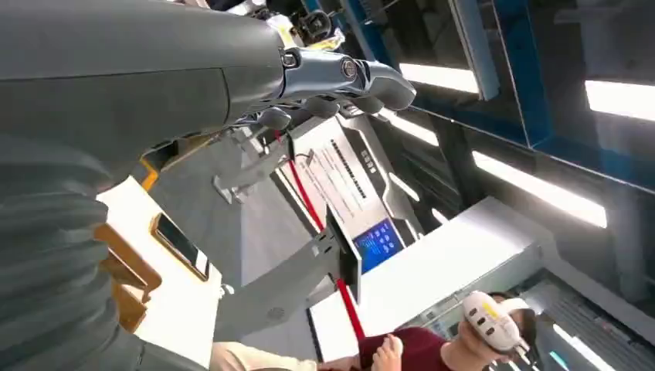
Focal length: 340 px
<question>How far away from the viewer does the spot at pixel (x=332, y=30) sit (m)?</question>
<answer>Approx. 2.15 m.</answer>
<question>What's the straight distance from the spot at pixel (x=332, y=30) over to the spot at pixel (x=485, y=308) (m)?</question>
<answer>Approx. 1.87 m.</answer>
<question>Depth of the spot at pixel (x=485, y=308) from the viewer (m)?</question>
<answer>Approx. 0.89 m.</answer>
